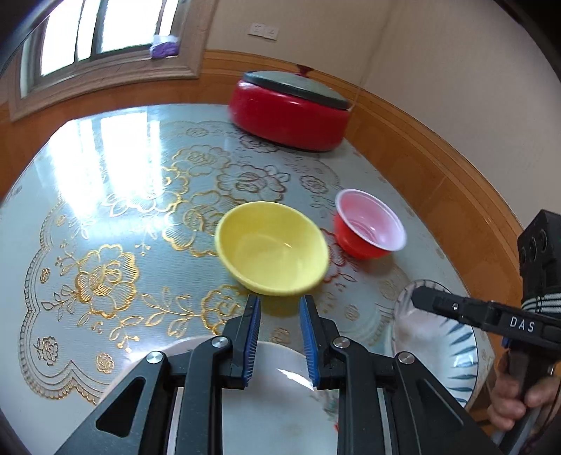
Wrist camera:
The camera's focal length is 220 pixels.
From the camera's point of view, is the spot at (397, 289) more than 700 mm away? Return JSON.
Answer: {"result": false}
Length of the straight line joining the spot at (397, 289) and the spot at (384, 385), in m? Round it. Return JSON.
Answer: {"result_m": 0.26}
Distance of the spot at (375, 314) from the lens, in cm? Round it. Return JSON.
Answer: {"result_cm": 25}
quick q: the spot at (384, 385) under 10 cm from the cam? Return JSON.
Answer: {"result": true}
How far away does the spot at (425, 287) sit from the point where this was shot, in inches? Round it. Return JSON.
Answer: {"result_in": 6}
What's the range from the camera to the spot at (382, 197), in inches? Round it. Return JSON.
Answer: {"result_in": 18}
